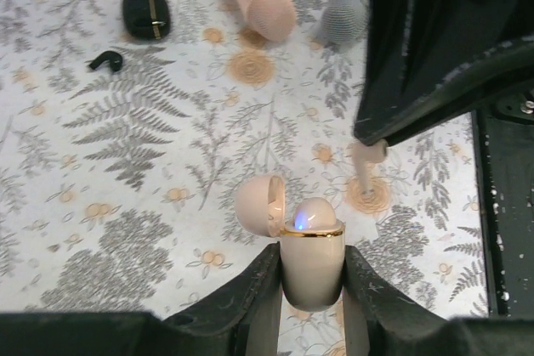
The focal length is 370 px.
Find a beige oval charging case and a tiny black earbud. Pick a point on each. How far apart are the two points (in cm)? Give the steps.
Beige oval charging case: pixel (311, 245), depth ≈ 11.5 cm
Tiny black earbud: pixel (113, 59), depth ≈ 32.7 cm
Difference in the image plane ≈ 23.4 cm
Depth difference = 32.7 - 11.5 = 21.2 cm
Straight-line distance = sqrt(difference in the image plane^2 + depth difference^2) = sqrt(23.4^2 + 21.2^2) = 31.6 cm
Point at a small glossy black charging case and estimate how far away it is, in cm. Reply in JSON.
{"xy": [151, 25], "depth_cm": 34.4}
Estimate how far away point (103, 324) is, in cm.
3.4
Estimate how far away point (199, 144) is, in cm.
31.9
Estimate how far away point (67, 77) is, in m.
0.324
